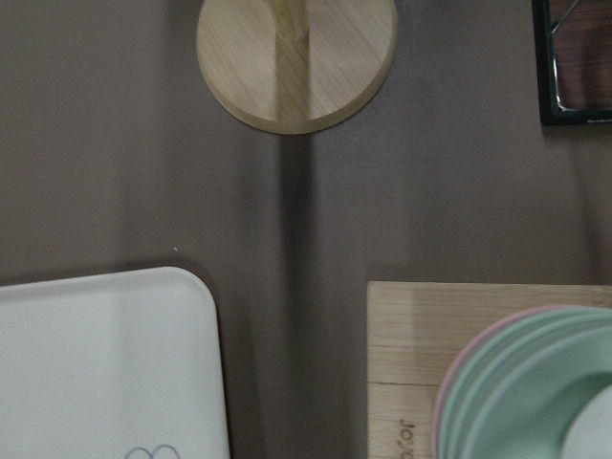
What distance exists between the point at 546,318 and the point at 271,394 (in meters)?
0.19

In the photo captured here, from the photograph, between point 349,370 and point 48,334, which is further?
point 48,334

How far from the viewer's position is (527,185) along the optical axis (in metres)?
0.30

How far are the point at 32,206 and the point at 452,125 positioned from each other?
1.059ft

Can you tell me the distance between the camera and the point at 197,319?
0.32 m

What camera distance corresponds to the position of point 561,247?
0.954ft

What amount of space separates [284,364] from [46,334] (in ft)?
0.59

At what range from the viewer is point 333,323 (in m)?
0.30

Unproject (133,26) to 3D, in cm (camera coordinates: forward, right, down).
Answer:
(35.4, -13.9, -16.2)

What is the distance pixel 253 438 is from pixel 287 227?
146mm

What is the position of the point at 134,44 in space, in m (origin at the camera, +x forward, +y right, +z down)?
(0.352, -0.138, -0.146)

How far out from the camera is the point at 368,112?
0.32 meters

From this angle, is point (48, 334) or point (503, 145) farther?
point (48, 334)

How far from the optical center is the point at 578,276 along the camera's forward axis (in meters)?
0.29

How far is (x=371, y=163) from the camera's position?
1.033 ft

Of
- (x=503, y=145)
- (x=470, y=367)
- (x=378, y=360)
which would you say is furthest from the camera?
(x=503, y=145)

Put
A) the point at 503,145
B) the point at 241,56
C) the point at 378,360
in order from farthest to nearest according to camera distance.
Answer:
1. the point at 241,56
2. the point at 503,145
3. the point at 378,360

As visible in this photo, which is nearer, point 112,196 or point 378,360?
point 378,360

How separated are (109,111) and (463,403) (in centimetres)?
31.9

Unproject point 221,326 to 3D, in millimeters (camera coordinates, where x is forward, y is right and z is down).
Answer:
(313, -61, 70)

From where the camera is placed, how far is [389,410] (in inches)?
10.86

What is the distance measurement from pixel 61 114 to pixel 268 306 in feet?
0.74

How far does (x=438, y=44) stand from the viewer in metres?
0.32
